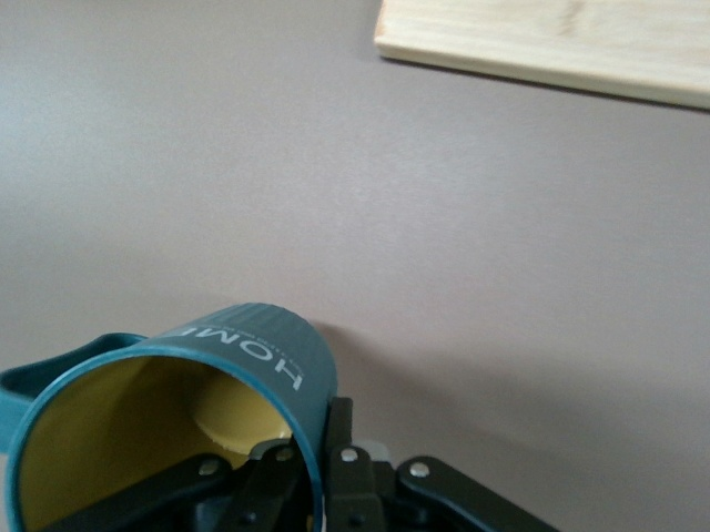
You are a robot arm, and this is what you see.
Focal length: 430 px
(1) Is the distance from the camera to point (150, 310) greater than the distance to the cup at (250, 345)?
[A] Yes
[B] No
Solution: A
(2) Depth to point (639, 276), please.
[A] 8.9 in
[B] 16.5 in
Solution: A
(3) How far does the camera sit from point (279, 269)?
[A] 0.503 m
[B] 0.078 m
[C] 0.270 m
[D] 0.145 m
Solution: C
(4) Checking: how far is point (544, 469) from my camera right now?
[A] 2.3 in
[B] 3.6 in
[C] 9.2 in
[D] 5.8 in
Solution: C
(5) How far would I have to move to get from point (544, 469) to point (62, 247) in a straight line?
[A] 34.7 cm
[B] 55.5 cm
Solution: A
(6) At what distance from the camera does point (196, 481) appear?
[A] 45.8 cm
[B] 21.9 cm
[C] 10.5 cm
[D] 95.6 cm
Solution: C
